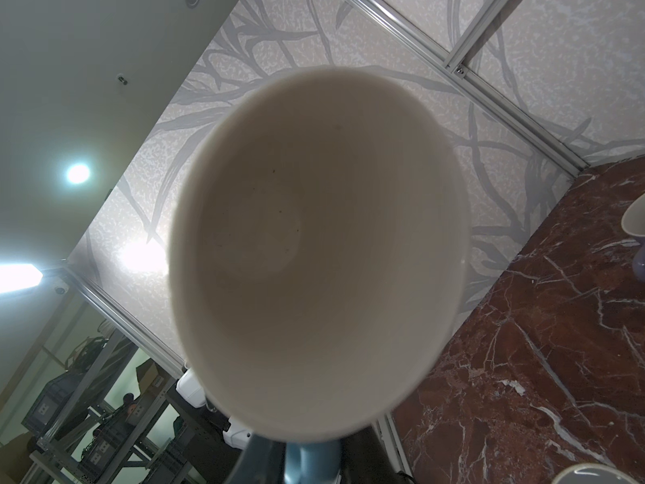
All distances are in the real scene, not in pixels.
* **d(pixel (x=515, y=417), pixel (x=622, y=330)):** 18.0 centimeters
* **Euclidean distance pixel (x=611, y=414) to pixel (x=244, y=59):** 93.7 centimeters
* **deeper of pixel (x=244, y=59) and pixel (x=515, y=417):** pixel (x=244, y=59)
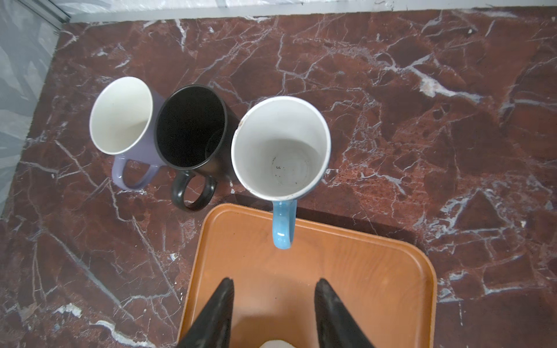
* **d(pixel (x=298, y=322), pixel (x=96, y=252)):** 31.7 centimeters
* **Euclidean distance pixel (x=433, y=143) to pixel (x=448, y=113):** 3.9 centimeters
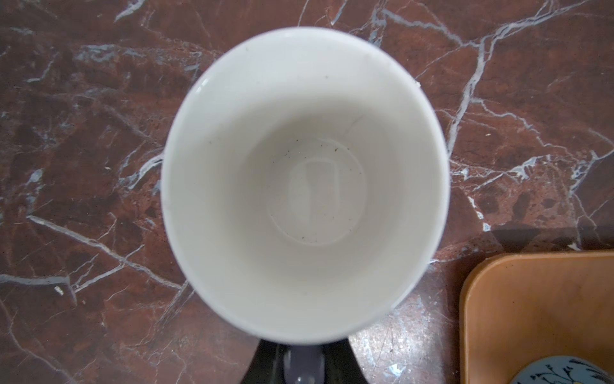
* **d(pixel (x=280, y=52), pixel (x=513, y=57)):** 18.3 centimeters
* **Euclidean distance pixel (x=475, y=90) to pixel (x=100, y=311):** 33.5 centimeters
